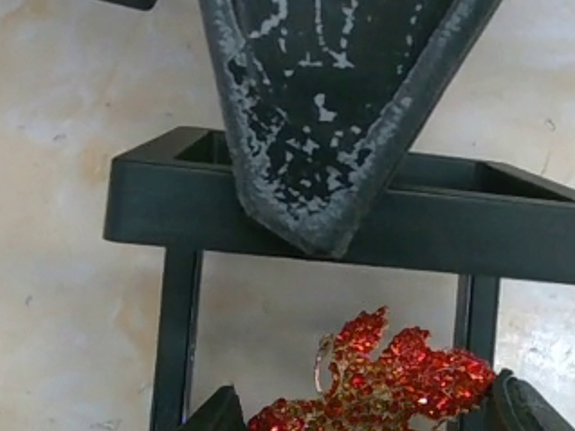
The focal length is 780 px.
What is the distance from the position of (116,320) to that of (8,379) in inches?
1.15

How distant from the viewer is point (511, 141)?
0.21 m

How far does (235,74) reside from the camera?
88mm

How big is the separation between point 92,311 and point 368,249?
120 millimetres

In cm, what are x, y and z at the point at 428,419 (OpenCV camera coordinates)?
(2.5, 3.6, 13.4)

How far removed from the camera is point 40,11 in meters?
0.25

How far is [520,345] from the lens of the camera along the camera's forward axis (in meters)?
0.18

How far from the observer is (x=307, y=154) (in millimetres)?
88

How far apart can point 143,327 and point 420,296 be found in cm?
7.0

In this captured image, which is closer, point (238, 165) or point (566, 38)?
point (238, 165)

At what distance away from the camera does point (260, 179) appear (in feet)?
0.29

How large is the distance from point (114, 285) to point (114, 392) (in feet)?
0.09

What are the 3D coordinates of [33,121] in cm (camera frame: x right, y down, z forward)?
(-7.0, -2.5, 23.0)

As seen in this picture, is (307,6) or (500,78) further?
(500,78)

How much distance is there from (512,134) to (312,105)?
137mm

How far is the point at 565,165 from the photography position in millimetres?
204

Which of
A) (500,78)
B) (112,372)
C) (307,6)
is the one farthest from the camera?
(500,78)

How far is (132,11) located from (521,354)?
151 mm

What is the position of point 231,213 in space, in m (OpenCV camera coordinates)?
(-0.007, 0.000, 0.098)

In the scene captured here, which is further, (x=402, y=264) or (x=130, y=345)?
(x=130, y=345)

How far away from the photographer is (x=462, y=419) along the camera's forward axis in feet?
0.46

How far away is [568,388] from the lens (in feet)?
0.58

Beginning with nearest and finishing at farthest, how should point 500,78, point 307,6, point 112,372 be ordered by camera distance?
point 307,6 → point 112,372 → point 500,78
